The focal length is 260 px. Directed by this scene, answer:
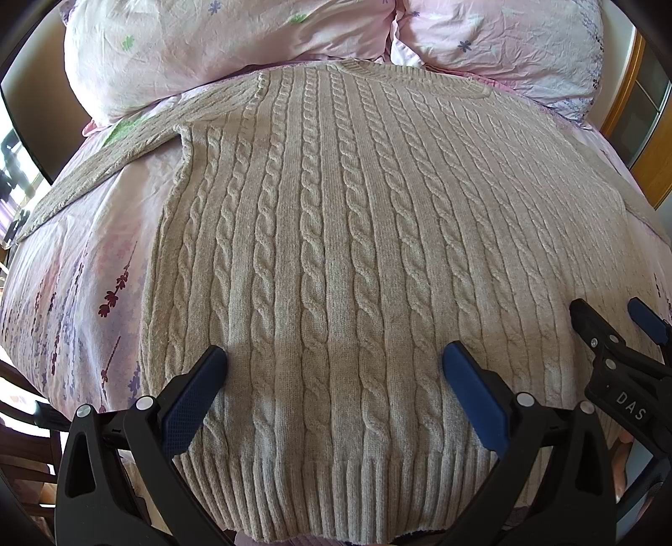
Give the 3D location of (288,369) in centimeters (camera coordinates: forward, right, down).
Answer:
(10.6, -2.0, 4.1)

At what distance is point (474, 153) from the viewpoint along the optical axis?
174 mm

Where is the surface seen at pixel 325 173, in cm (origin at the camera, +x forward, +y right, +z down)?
(15.7, -0.7, -6.5)

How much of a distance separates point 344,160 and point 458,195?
7.9cm

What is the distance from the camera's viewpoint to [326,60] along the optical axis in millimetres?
268

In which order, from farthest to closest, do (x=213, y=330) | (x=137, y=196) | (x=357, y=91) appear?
(x=357, y=91)
(x=137, y=196)
(x=213, y=330)

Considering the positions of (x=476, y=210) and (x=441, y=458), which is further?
(x=476, y=210)

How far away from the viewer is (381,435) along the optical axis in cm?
9.3

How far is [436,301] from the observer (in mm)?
119

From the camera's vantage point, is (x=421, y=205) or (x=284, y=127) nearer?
(x=421, y=205)

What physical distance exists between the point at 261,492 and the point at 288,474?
0.053 ft

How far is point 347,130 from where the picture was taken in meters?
0.18

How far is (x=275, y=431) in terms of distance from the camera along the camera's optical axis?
0.09m

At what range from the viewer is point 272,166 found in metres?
0.17

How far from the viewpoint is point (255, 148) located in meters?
0.17

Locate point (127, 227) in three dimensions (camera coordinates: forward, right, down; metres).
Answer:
(0.150, -0.160, -0.037)

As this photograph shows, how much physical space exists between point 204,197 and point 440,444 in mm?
191

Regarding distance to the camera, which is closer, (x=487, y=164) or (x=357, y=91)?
(x=487, y=164)

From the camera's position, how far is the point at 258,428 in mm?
94

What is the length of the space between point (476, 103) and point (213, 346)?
35.3cm

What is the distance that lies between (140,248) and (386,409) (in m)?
0.18

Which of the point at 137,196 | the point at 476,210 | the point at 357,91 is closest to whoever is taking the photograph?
the point at 476,210

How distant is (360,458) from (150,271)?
0.14 meters
